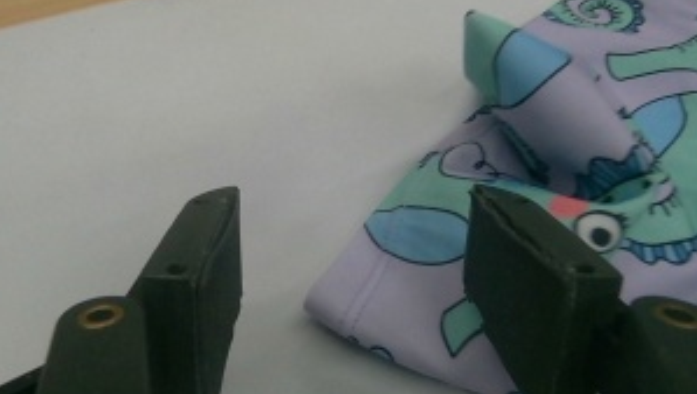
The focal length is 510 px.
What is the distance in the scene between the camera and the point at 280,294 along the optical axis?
13.7 centimetres

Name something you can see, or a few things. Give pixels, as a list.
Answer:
- folded sleeve (460,266)

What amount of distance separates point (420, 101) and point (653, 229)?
7.9cm

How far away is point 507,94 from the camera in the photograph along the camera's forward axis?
0.145 metres

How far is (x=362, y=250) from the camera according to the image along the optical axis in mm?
139

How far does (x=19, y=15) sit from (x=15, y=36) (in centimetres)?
4.9

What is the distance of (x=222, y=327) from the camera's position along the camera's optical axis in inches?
3.33

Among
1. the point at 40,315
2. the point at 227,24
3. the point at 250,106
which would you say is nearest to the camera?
the point at 40,315

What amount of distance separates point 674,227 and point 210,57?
15.9cm

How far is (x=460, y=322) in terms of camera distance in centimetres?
12.8

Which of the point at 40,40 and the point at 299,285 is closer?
the point at 299,285

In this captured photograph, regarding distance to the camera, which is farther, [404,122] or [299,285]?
[404,122]

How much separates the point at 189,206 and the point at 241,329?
0.161ft

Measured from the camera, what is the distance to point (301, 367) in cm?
12.6

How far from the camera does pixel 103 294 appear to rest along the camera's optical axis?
0.134 metres

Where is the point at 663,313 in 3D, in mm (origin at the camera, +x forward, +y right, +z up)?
(67, 39, -15)

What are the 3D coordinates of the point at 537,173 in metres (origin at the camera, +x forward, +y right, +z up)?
(0.155, 0.055, 0.007)

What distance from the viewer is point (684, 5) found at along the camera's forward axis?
206 millimetres
